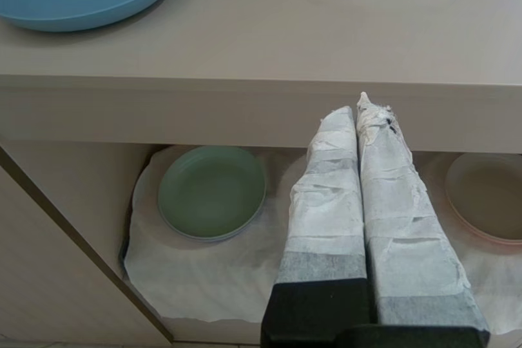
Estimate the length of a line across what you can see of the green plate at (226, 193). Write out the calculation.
Actual span ≈ 19.5 cm
Edge pixels: (156, 193), (265, 193)
Apparent span = 265 - 156 = 109 px
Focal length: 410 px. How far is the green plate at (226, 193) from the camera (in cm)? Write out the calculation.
Distance from the camera = focal length · actual span / apparent span = 410 · 19.5 / 109 = 73.3 cm
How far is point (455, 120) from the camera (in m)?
0.358
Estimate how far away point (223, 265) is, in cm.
69.1
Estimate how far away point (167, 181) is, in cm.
75.3
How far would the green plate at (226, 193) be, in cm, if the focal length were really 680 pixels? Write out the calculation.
Distance from the camera = focal length · actual span / apparent span = 680 · 19.5 / 109 = 121.7 cm
